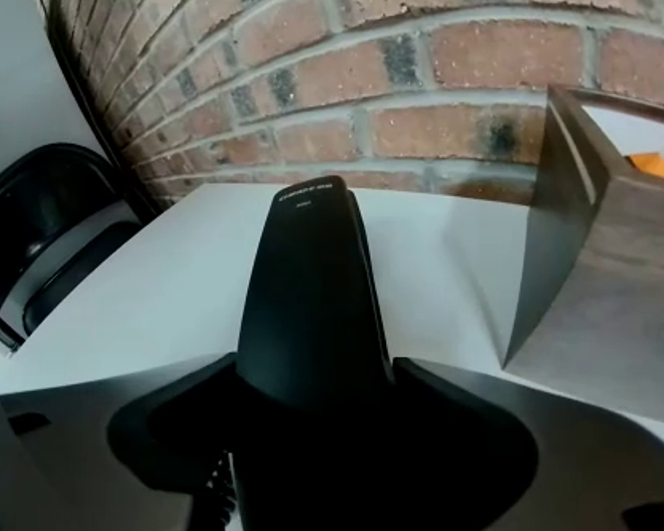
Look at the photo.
[request] Distance from camera to pixel (x=449, y=110): does it exceed 40 cm? True or false?
[reply] false
[request] Distance from camera to pixel (x=296, y=319): does it exceed 6 cm? True or false?
[reply] true
[request] Distance from camera to the handset at (x=307, y=306): does it exceed 4 cm? True or false?
[reply] true
[request] Distance from camera to pixel (x=494, y=314): does it exceed 30 cm? True or false?
[reply] false
[request] Distance from camera to pixel (x=136, y=149): does it exceed 20 cm? True or false?
[reply] true
[request] Distance from camera to pixel (x=307, y=241): does it exceed 20 cm? True or false?
[reply] false
